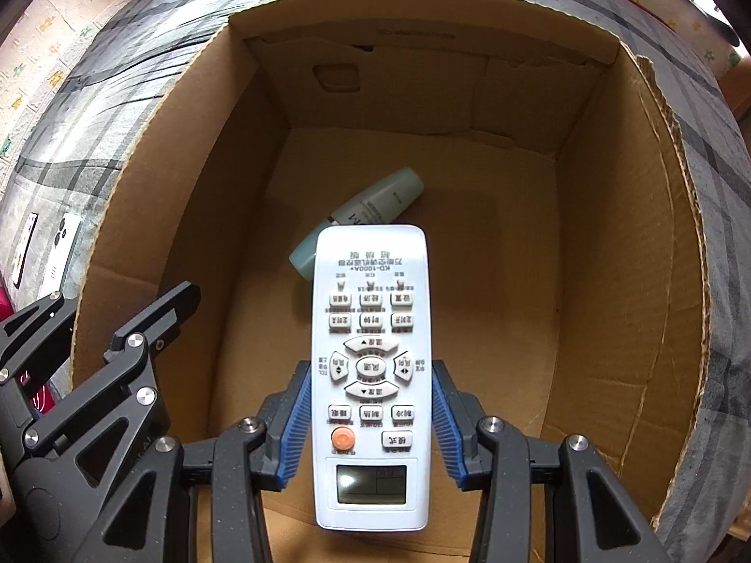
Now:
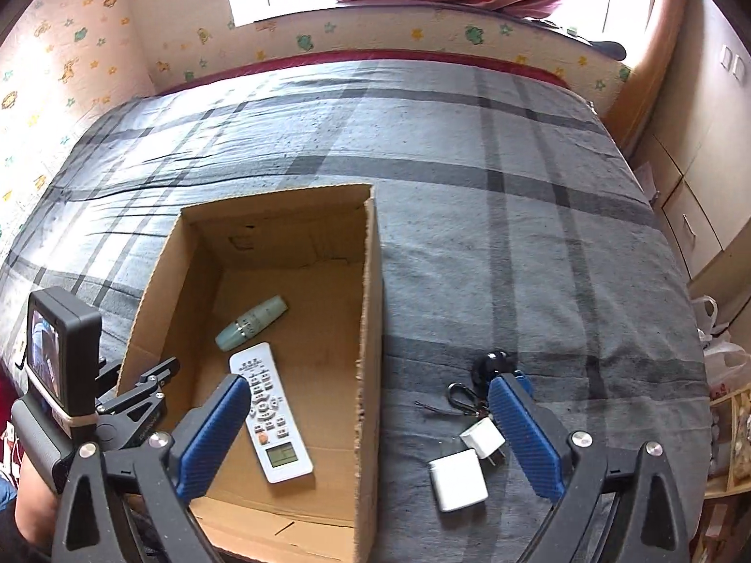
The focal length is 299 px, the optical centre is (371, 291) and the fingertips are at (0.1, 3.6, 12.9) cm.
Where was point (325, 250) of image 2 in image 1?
[489, 116]
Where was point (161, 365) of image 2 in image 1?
[161, 302]
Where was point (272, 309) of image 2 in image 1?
[402, 192]
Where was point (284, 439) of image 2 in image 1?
[393, 457]
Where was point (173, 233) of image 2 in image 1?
[208, 49]
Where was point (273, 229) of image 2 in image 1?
[406, 61]
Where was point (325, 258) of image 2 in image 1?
[482, 128]
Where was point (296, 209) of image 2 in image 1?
[464, 29]
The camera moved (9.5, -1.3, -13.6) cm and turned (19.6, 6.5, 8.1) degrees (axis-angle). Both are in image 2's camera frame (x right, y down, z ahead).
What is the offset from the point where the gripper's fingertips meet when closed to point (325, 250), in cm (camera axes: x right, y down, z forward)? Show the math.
Match in image 1: (489, 116)
Lens distortion: too large to triangulate
Estimated depth ≈ 32.6 cm
Right of the camera = (x − centre x) × depth / focal length = (325 − 371) × 32.6 / 299 = -5.0 cm
Down from the camera = (y − centre y) × depth / focal length = (250 − 291) × 32.6 / 299 = -4.5 cm
From the fingertips = (right, down, depth) − fingertips = (-5.0, -4.5, 32.6) − (0.1, 3.6, 12.9) = (-5.1, -8.1, 19.7) cm
Between the fingers? no
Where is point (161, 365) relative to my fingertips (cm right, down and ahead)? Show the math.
Match in image 1: (161, 302)
Lens distortion: too large to triangulate
Estimated depth ≈ 21.8 cm
Right of the camera ≈ -19.3 cm
Down from the camera ≈ 6.8 cm
From the fingertips = (right, down, depth) − fingertips = (-19.3, 6.8, 21.8) − (0.1, 3.6, 12.9) = (-19.4, 3.2, 8.9) cm
Between the fingers? no
